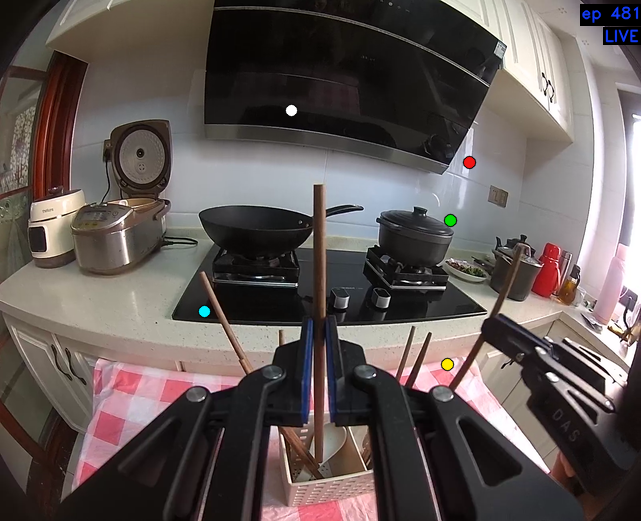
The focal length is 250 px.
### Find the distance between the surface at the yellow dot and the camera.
517 mm.

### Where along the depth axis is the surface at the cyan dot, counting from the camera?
445 mm.

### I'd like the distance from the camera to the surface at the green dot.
1061 mm.

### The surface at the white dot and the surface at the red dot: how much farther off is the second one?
328 mm.

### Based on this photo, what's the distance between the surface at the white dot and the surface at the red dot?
869 mm.

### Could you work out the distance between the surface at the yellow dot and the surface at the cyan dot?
566 mm.

